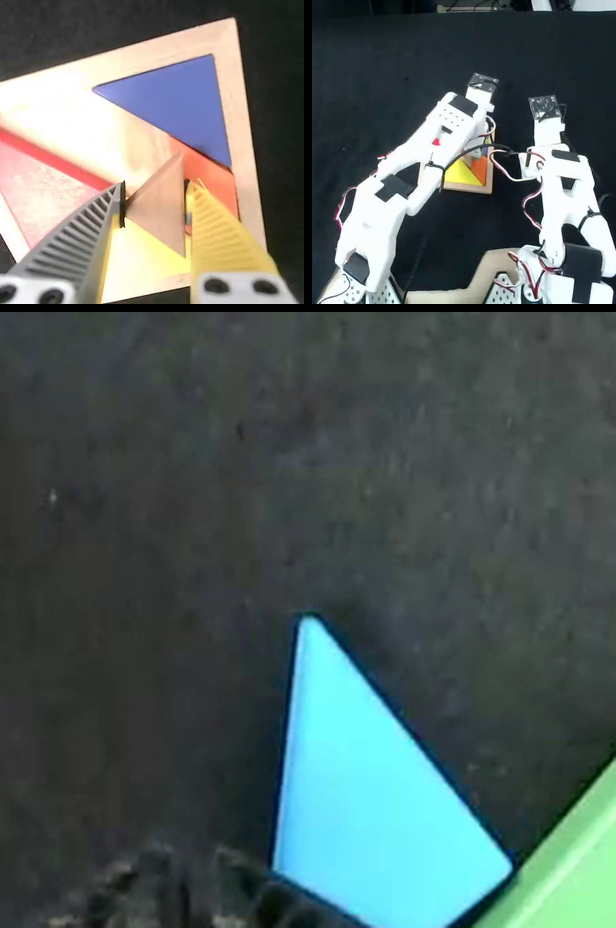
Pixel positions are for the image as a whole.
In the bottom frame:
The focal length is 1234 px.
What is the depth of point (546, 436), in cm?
13.5
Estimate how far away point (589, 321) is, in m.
0.133
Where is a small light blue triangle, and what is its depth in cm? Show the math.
Pixel: (364, 796)
Endpoints: (273, 852), (414, 741)
Size in the image = √((414 − 273)² + (852 − 741)²) = 179 px
Physical size ≈ 1.9 cm
Depth = focal length × physical size ÷ size in the image = 1234 × 1.9 ÷ 179 = 13.1 cm
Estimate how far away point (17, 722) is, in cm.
13.5
